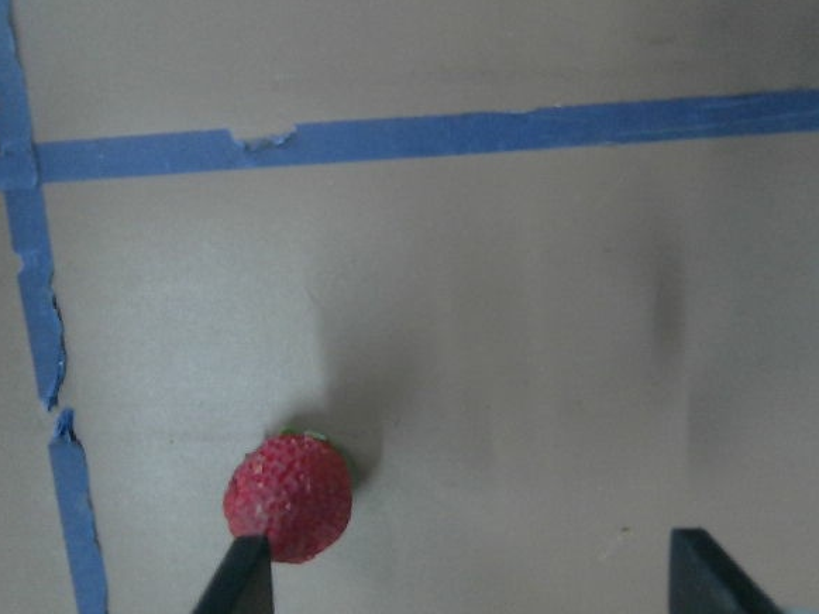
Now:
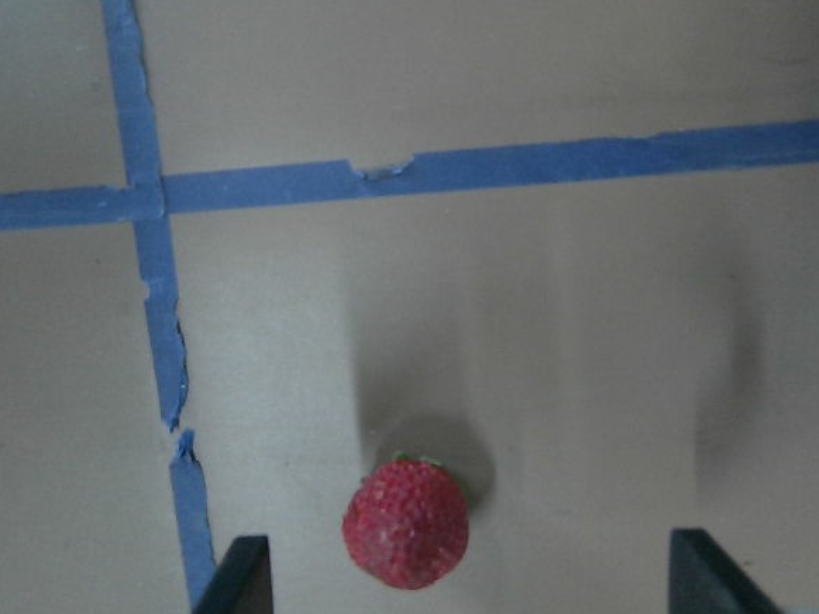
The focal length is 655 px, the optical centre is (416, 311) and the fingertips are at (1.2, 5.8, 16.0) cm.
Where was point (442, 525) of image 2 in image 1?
[321, 497]
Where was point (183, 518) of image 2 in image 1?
[65, 500]
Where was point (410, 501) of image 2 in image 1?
[289, 475]
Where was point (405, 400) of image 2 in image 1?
[290, 375]
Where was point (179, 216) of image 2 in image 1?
[53, 186]
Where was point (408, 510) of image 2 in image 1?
[286, 483]
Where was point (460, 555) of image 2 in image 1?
[341, 528]
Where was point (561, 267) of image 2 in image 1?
[445, 241]
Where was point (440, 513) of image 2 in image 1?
[320, 485]
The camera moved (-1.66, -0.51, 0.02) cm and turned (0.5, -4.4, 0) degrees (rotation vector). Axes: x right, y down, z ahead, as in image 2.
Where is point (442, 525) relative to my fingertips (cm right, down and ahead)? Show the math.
Match in image 1: (321, 497)
Lens distortion: small
With the camera's turn undone = (321, 497) rotated by (-0.5, 4.4, 0) degrees = (372, 502)
Shift in x = 372 - 442 = -70 px
Pixels from centre = 372 - 416 = -44 px
Depth = (focal length * move right - pixels from centre * move ahead) / shift = (655 * (-1.66) - (-44) * 0.02) / (-70) = (-1087.3 - (-0.88)) / (-70) = -1086.42 / (-70) = 15.5 cm
Right of the camera = (x - centre x) * depth / focal length = (442 - 416) * 15.5 / 655 = 0.6 cm
Down from the camera = (y - centre y) * depth / focal length = (525 - 311) * 15.5 / 655 = 5.1 cm
From the fingertips = (right, down, depth) - fingertips = (0.6, 5.1, 15.5) - (1.2, 5.8, 16.0) = (-0.6, -0.7, -0.5) cm
Between the fingers? yes
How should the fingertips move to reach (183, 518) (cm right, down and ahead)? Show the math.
Match in image 1: (65, 500)
Lens distortion: small
With the camera's turn undone = (65, 500) rotated by (-0.5, 4.4, 0) degrees = (127, 499)
Shift in x = 127 - 183 = -56 px
Pixels from centre = 127 - 416 = -289 px
Depth = (focal length * move right - pixels from centre * move ahead) / shift = (655 * (-1.66) - (-289) * 0.02) / (-56) = (-1087.3 - (-5.78)) / (-56) = -1081.52 / (-56) = 19.3 cm
Right of the camera = (x - centre x) * depth / focal length = (183 - 416) * 19.3 / 655 = -6.9 cm
Down from the camera = (y - centre y) * depth / focal length = (518 - 311) * 19.3 / 655 = 6.1 cm
From the fingertips = (right, down, depth) - fingertips = (-6.9, 6.1, 19.3) - (1.2, 5.8, 16.0) = (-8.1, 0.3, 3.3) cm
Between the fingers? no
